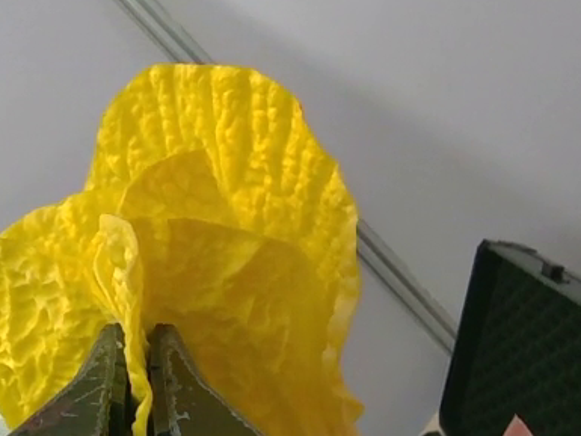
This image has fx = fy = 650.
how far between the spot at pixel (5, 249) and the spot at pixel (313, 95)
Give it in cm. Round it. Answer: 70
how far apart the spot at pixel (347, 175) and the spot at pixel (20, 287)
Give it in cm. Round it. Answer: 76
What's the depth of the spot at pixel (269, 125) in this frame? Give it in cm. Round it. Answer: 17
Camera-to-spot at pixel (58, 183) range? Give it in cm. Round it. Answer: 79
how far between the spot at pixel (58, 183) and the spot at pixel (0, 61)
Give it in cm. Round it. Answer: 18
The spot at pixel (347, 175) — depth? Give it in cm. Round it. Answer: 90
